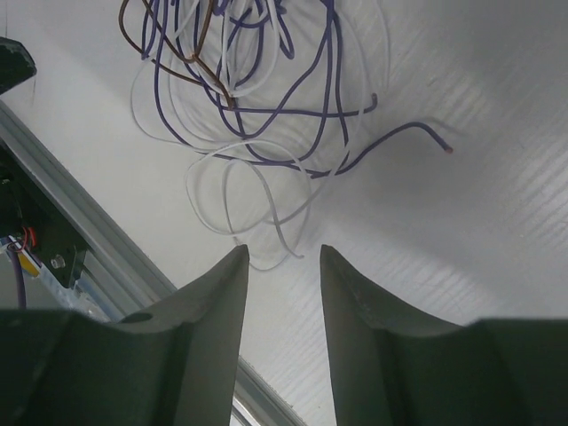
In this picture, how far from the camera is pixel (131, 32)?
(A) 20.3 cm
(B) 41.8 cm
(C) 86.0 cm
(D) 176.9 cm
(A)
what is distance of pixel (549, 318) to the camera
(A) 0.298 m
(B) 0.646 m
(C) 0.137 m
(C)
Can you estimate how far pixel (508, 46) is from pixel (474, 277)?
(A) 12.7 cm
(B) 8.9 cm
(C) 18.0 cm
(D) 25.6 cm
(B)
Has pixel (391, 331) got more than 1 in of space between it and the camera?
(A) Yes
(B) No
(A)
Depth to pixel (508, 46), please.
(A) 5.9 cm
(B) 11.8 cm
(B)
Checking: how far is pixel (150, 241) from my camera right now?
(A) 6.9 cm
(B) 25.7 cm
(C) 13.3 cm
(B)
